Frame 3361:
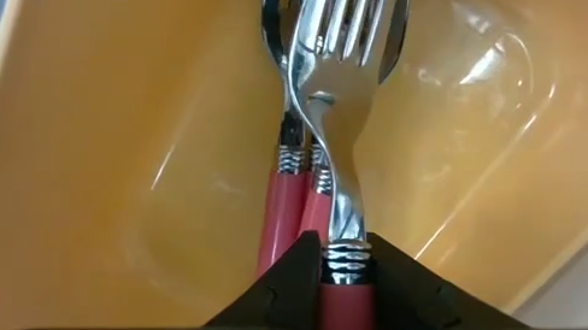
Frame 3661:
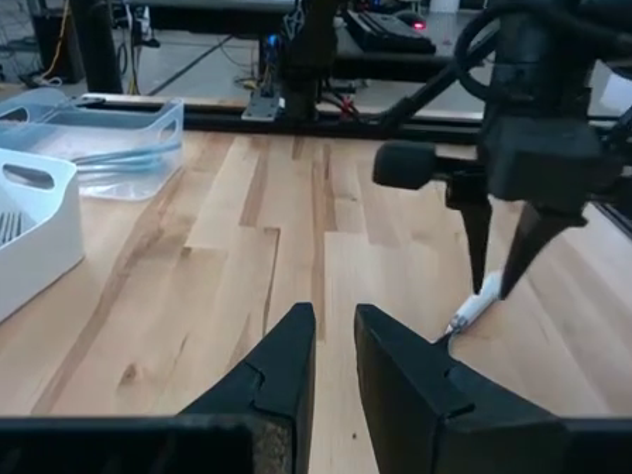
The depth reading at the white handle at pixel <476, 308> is 14.2 inches.
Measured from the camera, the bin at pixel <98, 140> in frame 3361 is 4.9 inches away.
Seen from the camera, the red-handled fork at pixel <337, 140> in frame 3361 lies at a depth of 3.9 inches.
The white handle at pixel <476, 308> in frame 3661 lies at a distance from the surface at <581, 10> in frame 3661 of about 8.2 inches.
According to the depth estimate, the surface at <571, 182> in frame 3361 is 4.4 inches from the camera.
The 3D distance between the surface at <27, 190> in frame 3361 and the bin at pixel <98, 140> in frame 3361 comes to 1.0 inches.
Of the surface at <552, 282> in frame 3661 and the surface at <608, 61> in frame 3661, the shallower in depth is the surface at <608, 61> in frame 3661.
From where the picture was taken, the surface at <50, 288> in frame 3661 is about 13.9 inches away.
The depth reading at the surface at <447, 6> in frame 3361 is 5.2 inches.
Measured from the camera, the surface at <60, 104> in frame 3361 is 3.9 inches away.
